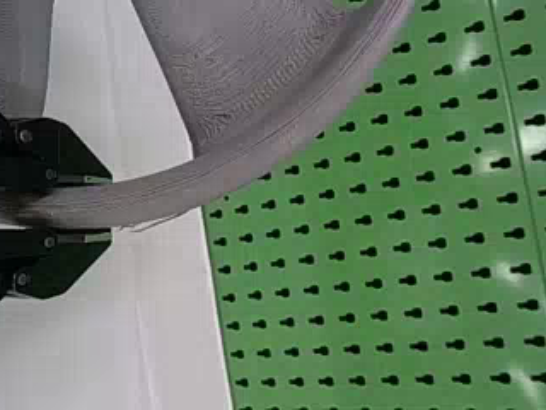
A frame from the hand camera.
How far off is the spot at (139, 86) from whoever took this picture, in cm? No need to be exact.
53 cm
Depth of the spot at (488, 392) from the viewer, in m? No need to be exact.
0.50 m
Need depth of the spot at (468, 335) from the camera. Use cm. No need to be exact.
51 cm
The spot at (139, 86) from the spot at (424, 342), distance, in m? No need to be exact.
0.56 m
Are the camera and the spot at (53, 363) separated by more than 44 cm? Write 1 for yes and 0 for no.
0
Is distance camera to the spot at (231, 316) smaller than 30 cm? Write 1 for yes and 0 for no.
0
